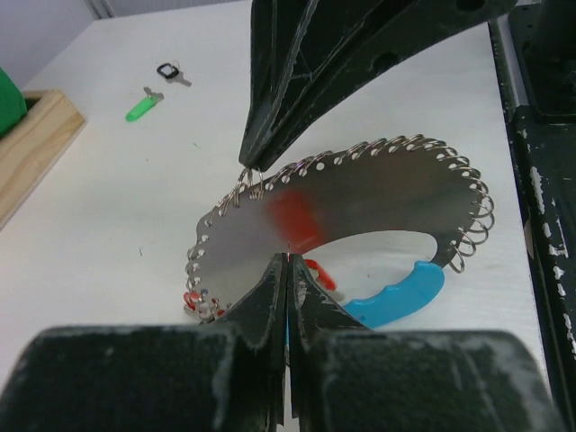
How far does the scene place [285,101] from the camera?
138 millimetres

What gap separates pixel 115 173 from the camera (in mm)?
388

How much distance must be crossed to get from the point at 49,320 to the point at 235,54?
1.302ft

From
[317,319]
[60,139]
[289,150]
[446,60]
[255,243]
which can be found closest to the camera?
[317,319]

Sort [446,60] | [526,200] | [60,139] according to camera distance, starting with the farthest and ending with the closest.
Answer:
[60,139] → [446,60] → [526,200]

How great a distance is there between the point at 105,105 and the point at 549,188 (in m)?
0.52

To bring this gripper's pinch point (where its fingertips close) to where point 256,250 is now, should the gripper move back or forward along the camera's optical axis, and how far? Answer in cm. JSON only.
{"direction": "forward", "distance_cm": 4.4}

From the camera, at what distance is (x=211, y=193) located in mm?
340

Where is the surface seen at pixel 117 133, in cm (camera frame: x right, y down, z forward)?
(-22.0, -10.2, 43.6)

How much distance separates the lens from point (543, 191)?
0.875ft

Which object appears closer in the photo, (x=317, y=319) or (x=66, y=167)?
(x=317, y=319)

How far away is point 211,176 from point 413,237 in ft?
0.66

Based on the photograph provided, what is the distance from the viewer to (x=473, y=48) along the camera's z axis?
15.61 inches

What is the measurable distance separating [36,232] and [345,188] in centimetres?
33.8

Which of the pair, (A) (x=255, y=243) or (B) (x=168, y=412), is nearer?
(B) (x=168, y=412)

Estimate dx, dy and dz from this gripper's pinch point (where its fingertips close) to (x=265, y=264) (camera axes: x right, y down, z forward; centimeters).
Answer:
(-1.4, 0.8, 5.0)

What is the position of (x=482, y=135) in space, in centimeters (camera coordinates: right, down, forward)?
(17.1, -7.2, 31.6)

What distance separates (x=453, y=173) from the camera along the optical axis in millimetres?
188

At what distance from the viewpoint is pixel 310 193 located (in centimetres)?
18.5

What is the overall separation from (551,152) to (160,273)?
339 mm

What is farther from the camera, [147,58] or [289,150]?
[147,58]

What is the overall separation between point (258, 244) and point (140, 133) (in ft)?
1.01

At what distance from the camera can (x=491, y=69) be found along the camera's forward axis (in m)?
0.37

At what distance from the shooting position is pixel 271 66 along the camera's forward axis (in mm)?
147

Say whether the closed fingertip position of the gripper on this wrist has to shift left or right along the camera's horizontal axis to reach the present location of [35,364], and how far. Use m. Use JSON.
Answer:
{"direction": "left", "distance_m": 0.021}

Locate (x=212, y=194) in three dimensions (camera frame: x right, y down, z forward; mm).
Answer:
(-78, -20, 338)

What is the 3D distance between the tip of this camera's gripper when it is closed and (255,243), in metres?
0.05
